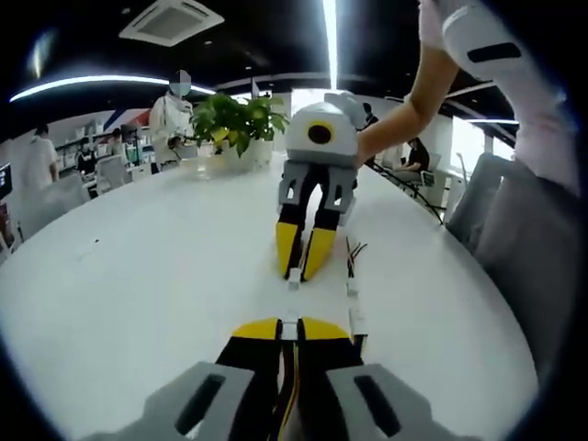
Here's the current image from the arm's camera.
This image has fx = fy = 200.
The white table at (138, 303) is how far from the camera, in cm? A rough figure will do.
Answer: 12
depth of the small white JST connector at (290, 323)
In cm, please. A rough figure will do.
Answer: 11
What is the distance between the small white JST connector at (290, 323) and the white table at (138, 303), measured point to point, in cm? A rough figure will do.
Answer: 13
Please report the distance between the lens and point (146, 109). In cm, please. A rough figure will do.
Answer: 358
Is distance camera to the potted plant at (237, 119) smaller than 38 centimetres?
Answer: No.
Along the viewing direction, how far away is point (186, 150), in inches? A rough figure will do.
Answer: 44
